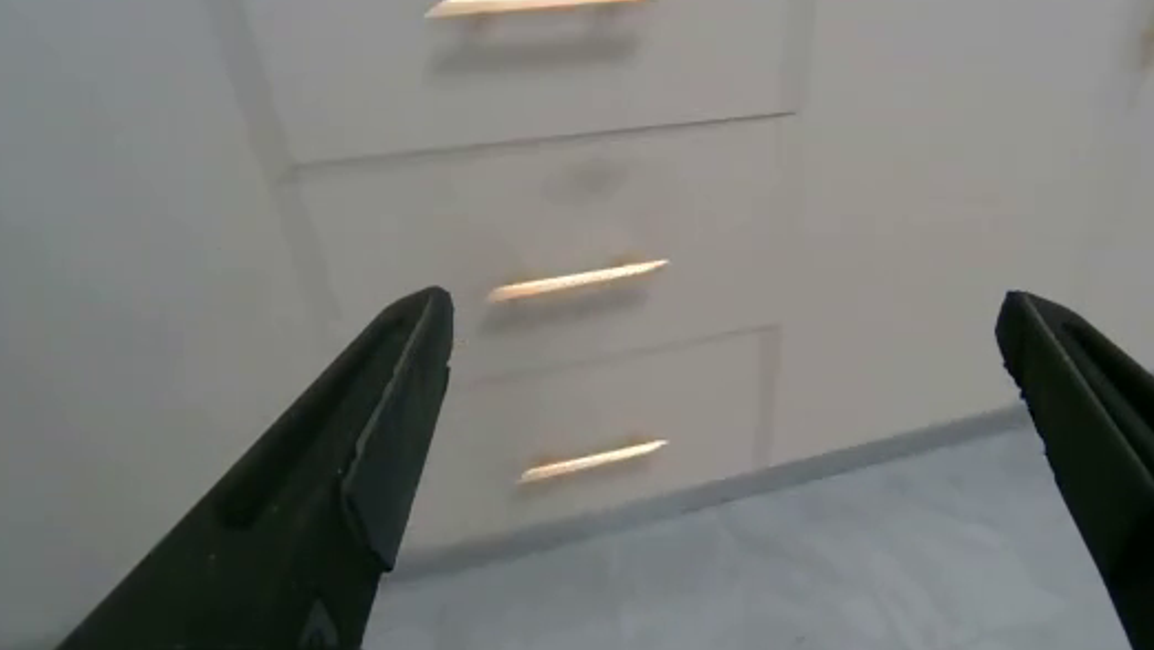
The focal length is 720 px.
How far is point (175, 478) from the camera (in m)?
0.578
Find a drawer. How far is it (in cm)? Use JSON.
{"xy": [394, 82], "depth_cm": 45.8}
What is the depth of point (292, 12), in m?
0.418
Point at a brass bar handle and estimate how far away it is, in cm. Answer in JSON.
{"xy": [527, 288], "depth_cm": 57.2}
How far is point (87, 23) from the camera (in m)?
0.391
